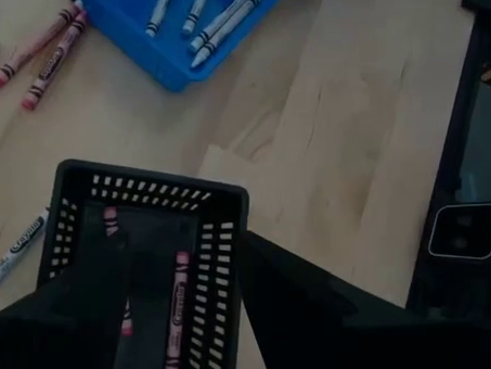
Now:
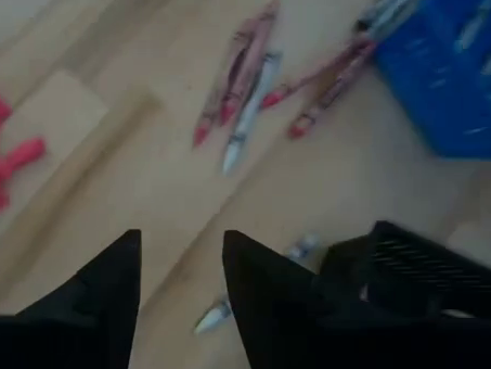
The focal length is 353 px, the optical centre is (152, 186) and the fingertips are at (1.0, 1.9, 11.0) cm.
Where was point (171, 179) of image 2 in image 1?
out of view
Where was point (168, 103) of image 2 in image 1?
out of view
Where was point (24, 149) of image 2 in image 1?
out of view
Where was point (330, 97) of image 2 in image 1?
[49, 66]
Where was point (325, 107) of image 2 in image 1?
[47, 77]
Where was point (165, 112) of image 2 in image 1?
out of view
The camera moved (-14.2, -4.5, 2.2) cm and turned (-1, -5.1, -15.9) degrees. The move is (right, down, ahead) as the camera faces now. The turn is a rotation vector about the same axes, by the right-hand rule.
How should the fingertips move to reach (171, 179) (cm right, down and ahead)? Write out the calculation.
Match in image 1: out of view, so can't triangulate
Depth: about 22.1 cm
Right of the camera = (x - centre x) * depth / focal length = (171 - 152) * 22.1 / 353 = 1.2 cm
Down from the camera = (y - centre y) * depth / focal length = (179 - 186) * 22.1 / 353 = -0.4 cm
Offset = (right, down, depth) - fingertips = (1.2, -0.4, 22.1) - (1.0, 1.9, 11.0) = (0.2, -2.3, 11.1) cm
Would closing now pinch that exact spot? no
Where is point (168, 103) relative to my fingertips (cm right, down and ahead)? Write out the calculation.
Match in image 1: out of view, so can't triangulate
Depth: about 22.5 cm
Right of the camera = (x - centre x) * depth / focal length = (168 - 152) * 22.5 / 353 = 1.0 cm
Down from the camera = (y - centre y) * depth / focal length = (103 - 186) * 22.5 / 353 = -5.3 cm
Offset = (right, down, depth) - fingertips = (1.0, -5.3, 22.5) - (1.0, 1.9, 11.0) = (0.0, -7.2, 11.5) cm
Would closing now pinch that exact spot? no
